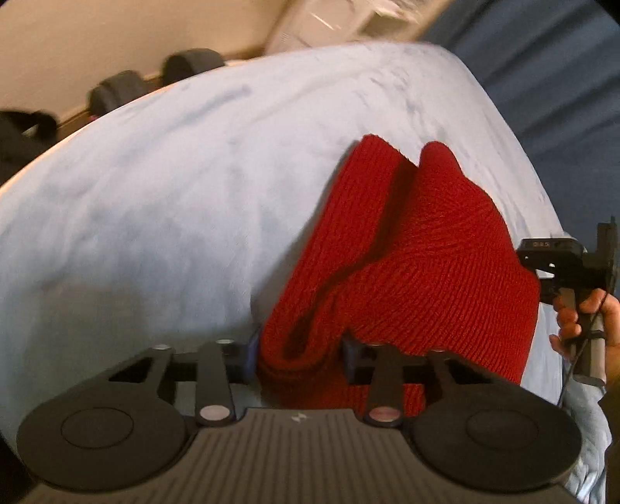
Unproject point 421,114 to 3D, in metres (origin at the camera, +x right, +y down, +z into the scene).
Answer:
(0.204, -0.244, 0.416)

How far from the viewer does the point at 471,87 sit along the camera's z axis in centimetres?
77.8

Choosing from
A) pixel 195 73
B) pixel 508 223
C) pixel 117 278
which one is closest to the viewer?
pixel 117 278

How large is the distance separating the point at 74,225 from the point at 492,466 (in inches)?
8.57

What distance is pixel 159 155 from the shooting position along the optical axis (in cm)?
18.5

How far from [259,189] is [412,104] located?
0.35 meters

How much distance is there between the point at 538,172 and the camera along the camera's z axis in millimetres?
932

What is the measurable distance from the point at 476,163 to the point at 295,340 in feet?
1.82

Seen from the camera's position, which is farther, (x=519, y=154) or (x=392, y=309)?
(x=519, y=154)

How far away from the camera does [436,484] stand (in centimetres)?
3.6

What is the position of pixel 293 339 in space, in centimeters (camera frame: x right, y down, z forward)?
(-0.5, 4.4, 15.2)

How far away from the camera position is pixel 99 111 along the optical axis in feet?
1.53

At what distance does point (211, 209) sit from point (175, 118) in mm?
93

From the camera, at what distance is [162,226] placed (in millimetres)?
170

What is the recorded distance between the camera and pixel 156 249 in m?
0.16

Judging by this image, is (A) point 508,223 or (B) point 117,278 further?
(A) point 508,223

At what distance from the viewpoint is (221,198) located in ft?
0.65

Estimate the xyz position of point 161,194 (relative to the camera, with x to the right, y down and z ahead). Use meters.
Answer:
(-0.095, -0.044, 0.177)

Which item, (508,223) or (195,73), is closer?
(508,223)

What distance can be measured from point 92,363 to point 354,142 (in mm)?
305

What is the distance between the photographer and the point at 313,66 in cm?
31.6

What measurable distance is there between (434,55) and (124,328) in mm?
1024

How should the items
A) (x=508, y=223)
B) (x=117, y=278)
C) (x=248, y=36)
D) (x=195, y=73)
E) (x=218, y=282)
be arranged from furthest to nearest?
(x=248, y=36) → (x=195, y=73) → (x=508, y=223) → (x=218, y=282) → (x=117, y=278)
